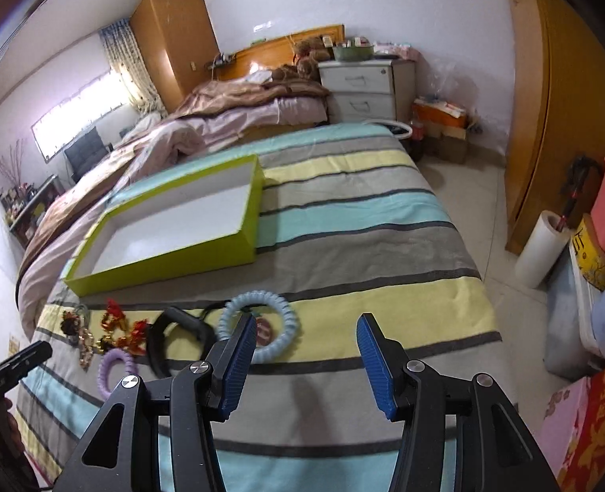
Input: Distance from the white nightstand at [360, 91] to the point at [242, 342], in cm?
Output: 123.8
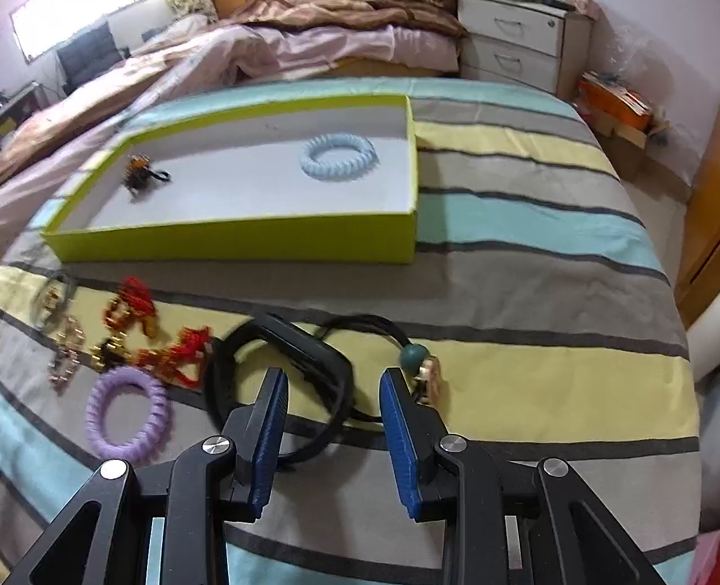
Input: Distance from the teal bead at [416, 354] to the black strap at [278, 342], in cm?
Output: 5.5
